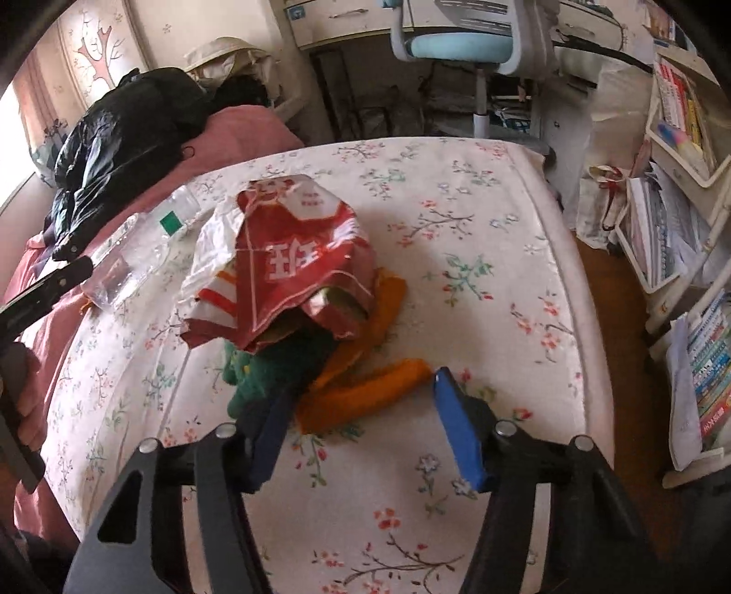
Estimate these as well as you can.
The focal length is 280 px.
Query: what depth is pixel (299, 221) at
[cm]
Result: Roughly 15.8 centimetres from the viewpoint.
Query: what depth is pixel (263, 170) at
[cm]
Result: Roughly 29.9 centimetres from the viewpoint.
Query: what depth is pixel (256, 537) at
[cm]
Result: Roughly 9.1 centimetres from the viewpoint.
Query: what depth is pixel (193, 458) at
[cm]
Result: Roughly 6.4 centimetres from the viewpoint.
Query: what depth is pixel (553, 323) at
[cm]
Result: Roughly 12.2 centimetres from the viewpoint.
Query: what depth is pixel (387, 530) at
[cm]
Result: Roughly 8.7 centimetres from the viewpoint.
